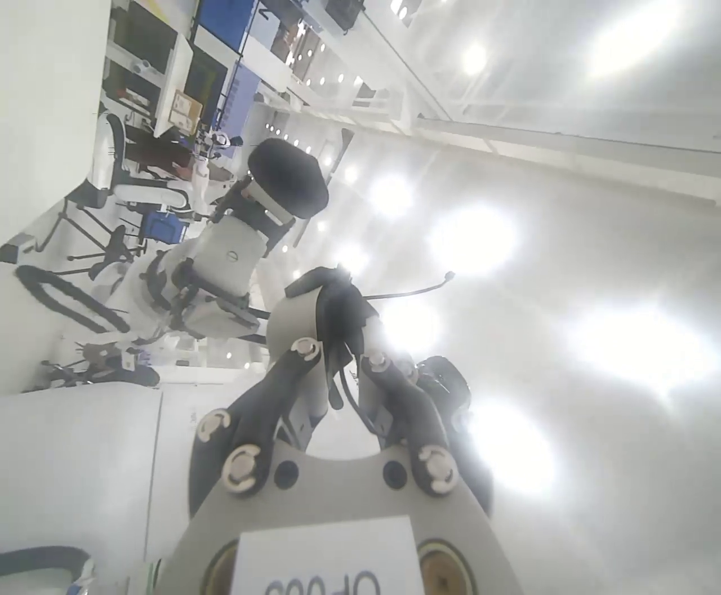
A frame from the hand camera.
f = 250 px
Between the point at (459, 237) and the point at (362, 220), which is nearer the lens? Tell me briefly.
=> The point at (459, 237) sits closer.
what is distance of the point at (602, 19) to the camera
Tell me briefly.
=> Close to 2.67 metres.
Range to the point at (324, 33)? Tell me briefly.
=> Approximately 4.15 metres.
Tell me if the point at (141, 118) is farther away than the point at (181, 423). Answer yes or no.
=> yes
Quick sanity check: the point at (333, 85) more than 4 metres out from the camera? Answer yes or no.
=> yes
